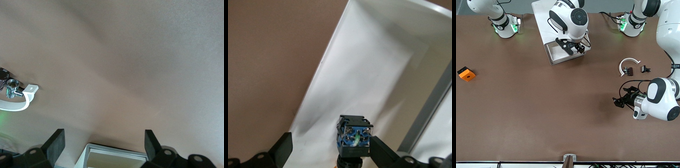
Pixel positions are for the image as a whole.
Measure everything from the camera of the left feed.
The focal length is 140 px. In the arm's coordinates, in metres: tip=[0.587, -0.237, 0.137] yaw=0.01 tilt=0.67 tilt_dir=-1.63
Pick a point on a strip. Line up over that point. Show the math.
Strip: at (18, 106)
Going straight down, the gripper lands at: (111, 68)
Offset right in the image ≈ -0.251 m
Offset up in the image ≈ -0.127 m
Image right, in the arm's axes = (cos(yaw), sin(yaw)) = (cos(0.01), sin(0.01)) = (1.000, 0.010)
Image up, in the arm's axes = (-sin(yaw), cos(yaw)) = (-0.010, 1.000)
Move = offset right · image right + offset up · image up = -0.251 · (1.000, 0.010) + (-0.127) · (-0.010, 1.000) = (-0.250, -0.130) m
Goal = tip + move = (0.587, -0.237) + (-0.250, -0.130) = (0.337, -0.367) m
Distance to move = √((-0.250)² + (-0.130)²) = 0.282 m
Lined up already (within 0.02 m)? 0.282 ≥ 0.02, so no
